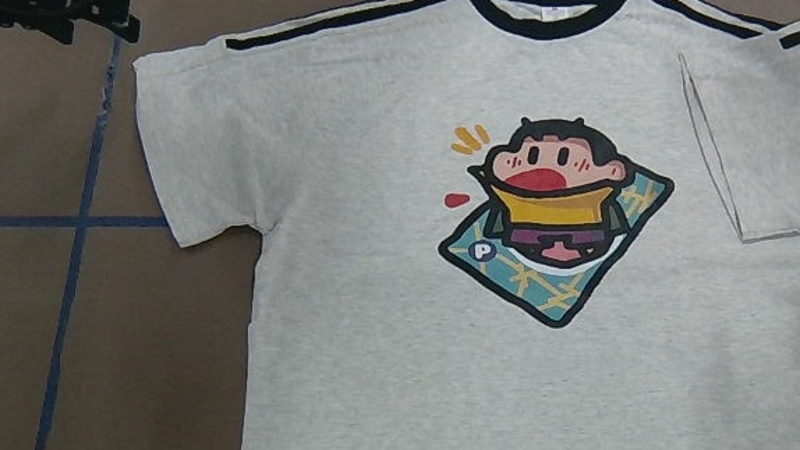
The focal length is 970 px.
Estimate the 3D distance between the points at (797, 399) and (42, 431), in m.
0.643
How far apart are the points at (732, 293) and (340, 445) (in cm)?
36.9
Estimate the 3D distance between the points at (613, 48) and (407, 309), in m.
0.343
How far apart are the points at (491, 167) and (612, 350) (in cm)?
21.2
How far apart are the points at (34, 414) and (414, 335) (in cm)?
32.7
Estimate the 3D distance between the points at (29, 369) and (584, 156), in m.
0.529
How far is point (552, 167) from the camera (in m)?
0.916
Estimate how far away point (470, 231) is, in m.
0.892
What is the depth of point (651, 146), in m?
0.928
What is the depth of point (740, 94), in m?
0.944
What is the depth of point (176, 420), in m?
0.827
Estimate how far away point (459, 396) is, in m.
0.836
